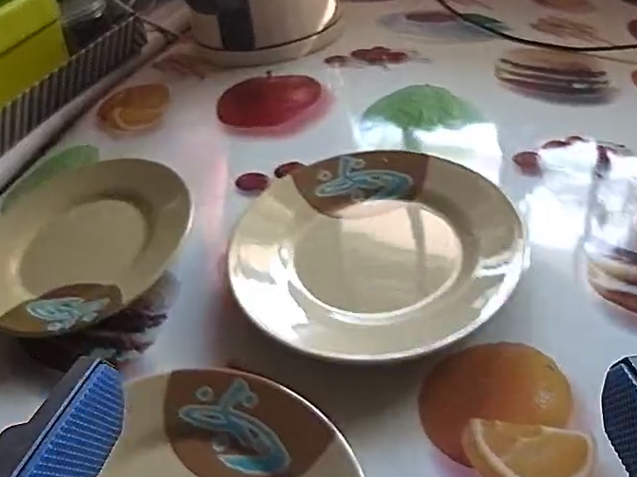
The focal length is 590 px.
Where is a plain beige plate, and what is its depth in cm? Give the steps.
Position in the image: (367, 257)
Opposite edges: (228, 256), (526, 256)
Size in the image = 526 − 228 = 298 px
Real size ≈ 14.6 cm
Depth = focal length × real size / size in the image = 590 × 14.6 / 298 = 28.9 cm
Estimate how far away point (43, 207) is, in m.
0.345
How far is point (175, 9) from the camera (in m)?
0.661
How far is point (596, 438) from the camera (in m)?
0.208
